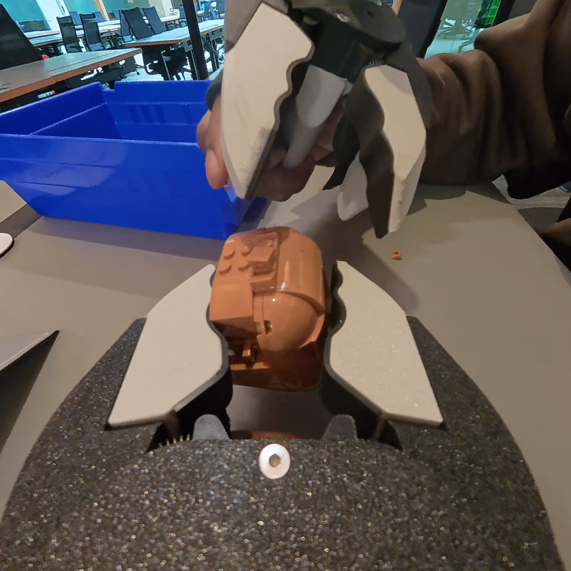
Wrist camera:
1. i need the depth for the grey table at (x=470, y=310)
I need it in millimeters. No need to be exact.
207
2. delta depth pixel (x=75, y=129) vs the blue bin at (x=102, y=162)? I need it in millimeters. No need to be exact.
124
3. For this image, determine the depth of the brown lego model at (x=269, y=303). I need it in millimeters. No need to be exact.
86
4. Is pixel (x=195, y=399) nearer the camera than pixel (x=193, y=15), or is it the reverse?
pixel (x=195, y=399)
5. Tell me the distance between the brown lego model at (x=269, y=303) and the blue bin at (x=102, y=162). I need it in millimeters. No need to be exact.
241
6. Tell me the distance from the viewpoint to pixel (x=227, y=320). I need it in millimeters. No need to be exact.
88
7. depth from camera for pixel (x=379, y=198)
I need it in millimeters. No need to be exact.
103
